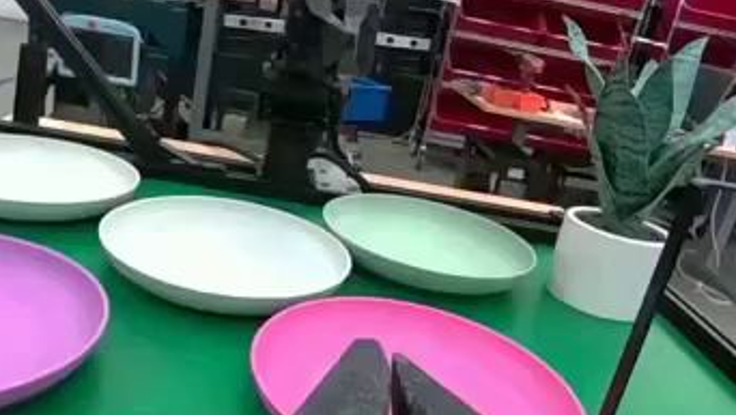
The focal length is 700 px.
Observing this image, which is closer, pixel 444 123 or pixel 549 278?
pixel 549 278

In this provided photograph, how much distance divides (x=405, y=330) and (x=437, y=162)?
97.14 inches

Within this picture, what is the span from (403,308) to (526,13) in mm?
2784

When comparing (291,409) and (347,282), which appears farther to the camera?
(347,282)

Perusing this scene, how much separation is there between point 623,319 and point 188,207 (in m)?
0.381

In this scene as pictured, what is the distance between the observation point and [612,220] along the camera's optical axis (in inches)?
23.96

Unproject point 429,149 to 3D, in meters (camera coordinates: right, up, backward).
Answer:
(0.249, 0.240, -2.972)

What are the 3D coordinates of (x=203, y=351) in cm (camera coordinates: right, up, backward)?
(-10.1, -8.8, -41.6)

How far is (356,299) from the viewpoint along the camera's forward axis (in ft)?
1.554

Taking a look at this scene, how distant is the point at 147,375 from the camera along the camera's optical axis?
0.379 metres

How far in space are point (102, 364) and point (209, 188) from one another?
1.120 feet

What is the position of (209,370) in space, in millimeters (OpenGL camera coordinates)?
(-93, -96, -398)

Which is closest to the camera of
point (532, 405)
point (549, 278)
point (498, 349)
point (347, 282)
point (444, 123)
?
point (532, 405)

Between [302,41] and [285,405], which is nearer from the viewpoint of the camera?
[285,405]

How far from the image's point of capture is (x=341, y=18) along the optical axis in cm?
55.8

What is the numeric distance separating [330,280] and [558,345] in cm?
18.1

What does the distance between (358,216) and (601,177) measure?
218 millimetres

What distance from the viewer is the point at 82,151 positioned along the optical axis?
64.5 cm

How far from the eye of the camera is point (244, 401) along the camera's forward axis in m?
0.378

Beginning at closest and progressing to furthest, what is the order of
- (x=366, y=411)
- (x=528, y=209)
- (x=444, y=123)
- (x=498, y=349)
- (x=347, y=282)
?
(x=366, y=411) < (x=498, y=349) < (x=347, y=282) < (x=528, y=209) < (x=444, y=123)

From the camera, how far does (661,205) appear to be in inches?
25.56

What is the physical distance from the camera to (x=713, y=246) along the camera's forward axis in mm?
3449

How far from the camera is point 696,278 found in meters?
3.330
